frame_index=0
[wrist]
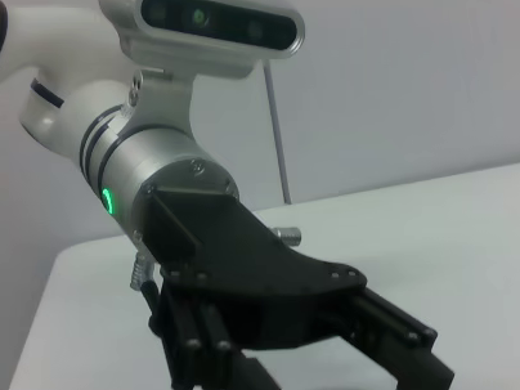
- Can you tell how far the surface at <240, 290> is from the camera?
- 30 cm.
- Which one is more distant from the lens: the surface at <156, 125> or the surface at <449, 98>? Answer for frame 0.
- Probably the surface at <449, 98>.
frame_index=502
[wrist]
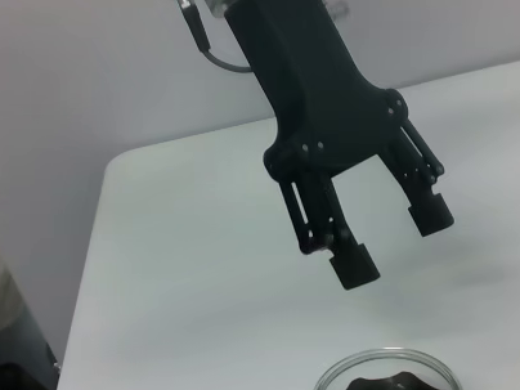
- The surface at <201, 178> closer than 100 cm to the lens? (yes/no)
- Yes.
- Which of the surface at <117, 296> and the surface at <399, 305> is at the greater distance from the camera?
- The surface at <117, 296> lies farther out.
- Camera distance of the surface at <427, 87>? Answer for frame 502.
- Roughly 75 cm from the viewpoint.
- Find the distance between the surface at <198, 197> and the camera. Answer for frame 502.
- 68 cm, roughly.
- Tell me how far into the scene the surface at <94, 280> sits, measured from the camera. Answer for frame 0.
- Approximately 71 cm.
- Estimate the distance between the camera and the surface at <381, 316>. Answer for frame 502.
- The surface at <381, 316> sits about 50 cm away.
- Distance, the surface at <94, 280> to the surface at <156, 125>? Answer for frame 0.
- Somewhere around 34 cm.
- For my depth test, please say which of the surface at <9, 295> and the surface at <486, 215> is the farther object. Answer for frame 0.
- Farther: the surface at <9, 295>
